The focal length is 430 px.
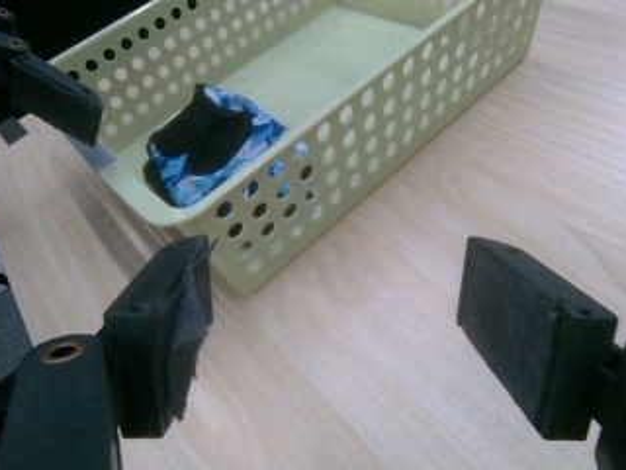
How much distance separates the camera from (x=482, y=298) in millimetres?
94

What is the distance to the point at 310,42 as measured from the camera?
375 millimetres

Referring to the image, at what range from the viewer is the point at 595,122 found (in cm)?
25.7

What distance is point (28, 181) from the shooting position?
1.126ft

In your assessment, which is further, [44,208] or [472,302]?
[44,208]

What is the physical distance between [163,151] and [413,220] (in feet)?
0.56

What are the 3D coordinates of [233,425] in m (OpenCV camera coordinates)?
(-0.037, 0.089, 0.195)

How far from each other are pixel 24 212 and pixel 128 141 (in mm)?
96

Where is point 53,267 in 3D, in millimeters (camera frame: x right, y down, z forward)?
(-175, 22, 279)

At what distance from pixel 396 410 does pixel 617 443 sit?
129mm

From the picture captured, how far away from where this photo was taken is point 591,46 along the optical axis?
0.975 ft

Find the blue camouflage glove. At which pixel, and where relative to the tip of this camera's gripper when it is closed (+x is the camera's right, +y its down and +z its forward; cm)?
[214,138], offset (-7.1, -7.4, 17.1)

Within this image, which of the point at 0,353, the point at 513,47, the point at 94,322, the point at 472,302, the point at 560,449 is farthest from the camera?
the point at 0,353

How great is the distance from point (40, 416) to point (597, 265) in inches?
9.06

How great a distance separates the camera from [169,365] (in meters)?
0.07

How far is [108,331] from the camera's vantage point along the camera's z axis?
65mm

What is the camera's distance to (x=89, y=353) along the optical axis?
6.2 cm

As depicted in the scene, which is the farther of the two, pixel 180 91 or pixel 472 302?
pixel 180 91
